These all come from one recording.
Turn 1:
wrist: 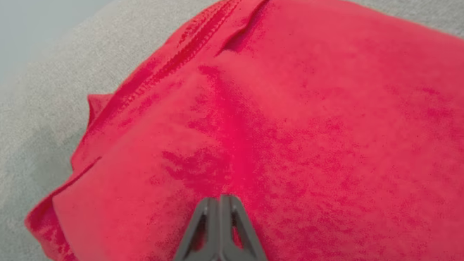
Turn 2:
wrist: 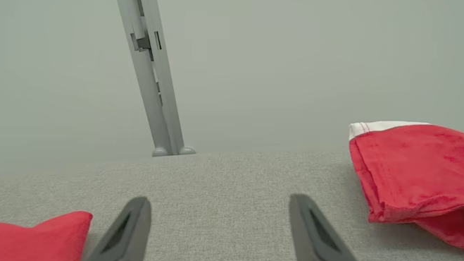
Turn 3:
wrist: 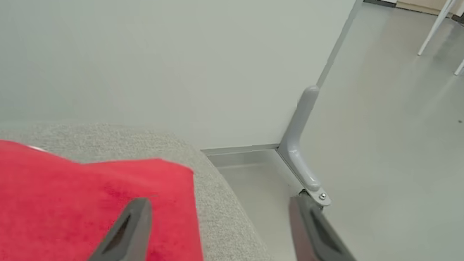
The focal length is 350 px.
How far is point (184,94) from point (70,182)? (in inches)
20.6
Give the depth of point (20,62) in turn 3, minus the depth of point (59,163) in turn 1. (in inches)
10.9
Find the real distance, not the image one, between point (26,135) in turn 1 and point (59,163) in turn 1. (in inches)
2.6
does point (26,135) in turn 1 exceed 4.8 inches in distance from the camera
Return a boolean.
True
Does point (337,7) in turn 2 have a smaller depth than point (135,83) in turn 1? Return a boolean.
False
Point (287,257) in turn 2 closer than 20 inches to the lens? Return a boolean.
True
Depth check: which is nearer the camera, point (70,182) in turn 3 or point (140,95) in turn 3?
point (70,182) in turn 3
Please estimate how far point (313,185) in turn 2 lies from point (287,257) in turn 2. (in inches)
4.7
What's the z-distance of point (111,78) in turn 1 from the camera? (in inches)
10.9
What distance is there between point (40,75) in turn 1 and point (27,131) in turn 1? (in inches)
3.5
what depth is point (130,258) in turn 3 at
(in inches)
3.3
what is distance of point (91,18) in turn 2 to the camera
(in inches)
29.2
